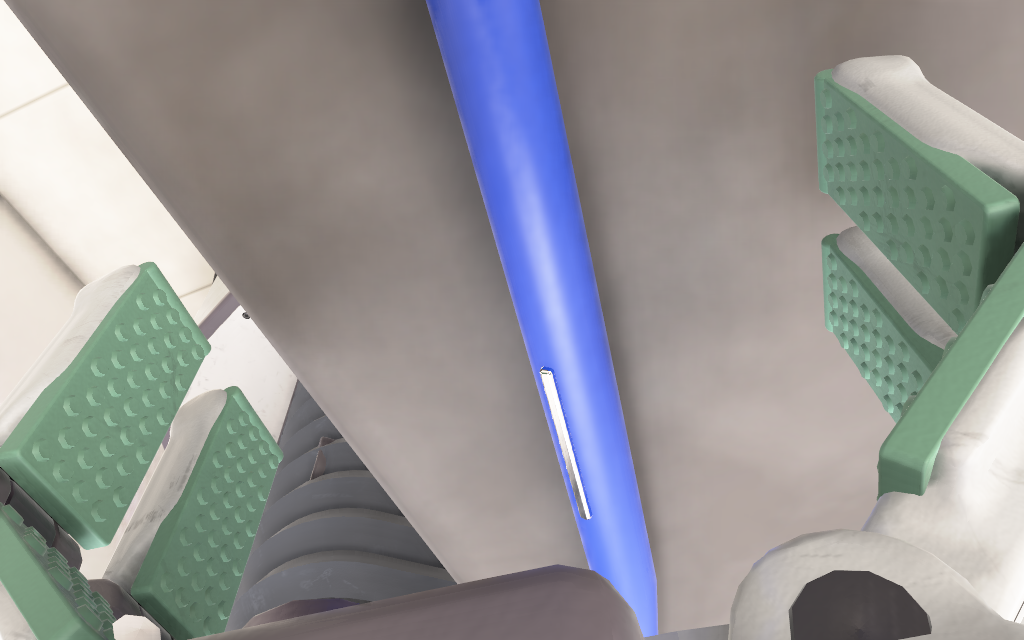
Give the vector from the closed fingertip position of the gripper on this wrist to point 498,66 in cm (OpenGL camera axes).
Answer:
(-0.1, 3.5, 1.7)

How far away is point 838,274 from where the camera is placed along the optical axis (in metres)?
0.13

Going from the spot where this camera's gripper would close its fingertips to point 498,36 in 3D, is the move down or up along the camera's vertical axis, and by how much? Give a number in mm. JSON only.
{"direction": "up", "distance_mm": 39}

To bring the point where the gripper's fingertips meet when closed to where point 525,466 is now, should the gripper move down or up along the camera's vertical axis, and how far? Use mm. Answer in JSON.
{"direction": "down", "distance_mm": 44}

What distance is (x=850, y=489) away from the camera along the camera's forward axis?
8.21 inches

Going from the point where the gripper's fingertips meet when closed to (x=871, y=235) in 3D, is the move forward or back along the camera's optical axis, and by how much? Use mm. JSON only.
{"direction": "back", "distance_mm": 27}

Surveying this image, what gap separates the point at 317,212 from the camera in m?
0.15

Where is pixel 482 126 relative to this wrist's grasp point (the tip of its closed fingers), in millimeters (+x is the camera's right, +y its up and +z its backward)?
(-4, 28, 10)

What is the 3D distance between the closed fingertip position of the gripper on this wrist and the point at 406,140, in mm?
37

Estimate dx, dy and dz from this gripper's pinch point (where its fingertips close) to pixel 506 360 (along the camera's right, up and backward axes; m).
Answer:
(0.000, -0.015, -0.041)

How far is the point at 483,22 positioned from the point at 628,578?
0.485 ft

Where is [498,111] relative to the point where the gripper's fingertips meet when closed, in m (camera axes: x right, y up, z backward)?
(-0.001, 0.029, 0.013)

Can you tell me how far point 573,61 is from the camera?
0.14 meters

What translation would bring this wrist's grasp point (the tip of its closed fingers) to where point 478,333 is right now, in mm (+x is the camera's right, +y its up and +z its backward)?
(-7, -8, -36)

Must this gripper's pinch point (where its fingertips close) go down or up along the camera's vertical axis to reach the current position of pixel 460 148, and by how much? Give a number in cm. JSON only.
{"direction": "up", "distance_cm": 2.9}

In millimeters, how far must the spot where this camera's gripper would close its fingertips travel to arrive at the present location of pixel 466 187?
27

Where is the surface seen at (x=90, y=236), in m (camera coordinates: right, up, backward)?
(-0.564, 0.112, -0.994)

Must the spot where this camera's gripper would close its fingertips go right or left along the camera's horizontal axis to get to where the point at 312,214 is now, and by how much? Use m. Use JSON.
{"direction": "left", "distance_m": 0.040}
